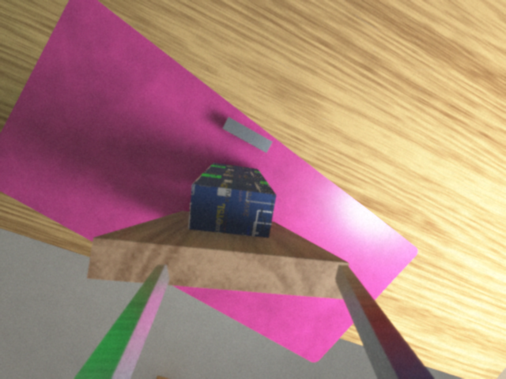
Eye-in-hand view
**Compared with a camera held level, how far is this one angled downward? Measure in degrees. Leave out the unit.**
76

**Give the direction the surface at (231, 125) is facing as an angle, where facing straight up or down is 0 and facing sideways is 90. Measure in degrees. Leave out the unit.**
0

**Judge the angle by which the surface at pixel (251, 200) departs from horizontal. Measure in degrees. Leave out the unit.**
0

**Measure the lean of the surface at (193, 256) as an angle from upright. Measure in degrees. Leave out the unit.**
75

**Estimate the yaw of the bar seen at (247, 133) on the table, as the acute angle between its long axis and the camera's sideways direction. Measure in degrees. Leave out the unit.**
28

